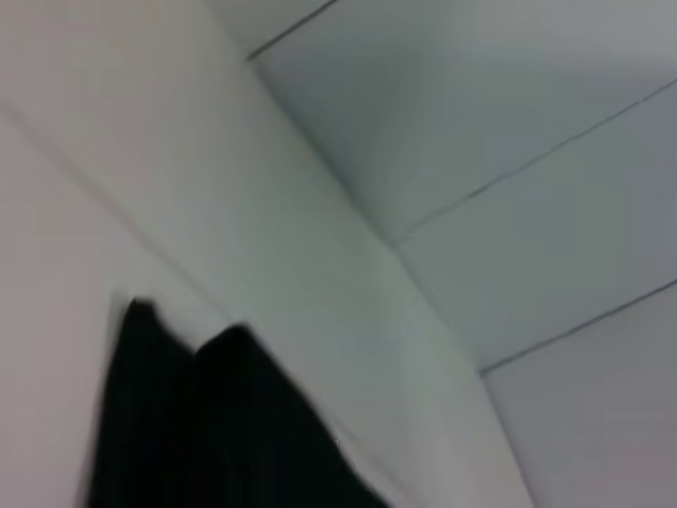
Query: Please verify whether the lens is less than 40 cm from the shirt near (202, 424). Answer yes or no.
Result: Yes.
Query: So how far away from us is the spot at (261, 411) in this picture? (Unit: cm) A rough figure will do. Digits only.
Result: 30
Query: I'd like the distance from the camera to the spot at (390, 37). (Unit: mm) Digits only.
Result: 895
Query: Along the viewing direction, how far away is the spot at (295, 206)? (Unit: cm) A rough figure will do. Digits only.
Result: 70
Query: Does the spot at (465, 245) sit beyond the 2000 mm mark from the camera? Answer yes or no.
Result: No.
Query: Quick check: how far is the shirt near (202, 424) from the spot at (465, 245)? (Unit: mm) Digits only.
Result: 881
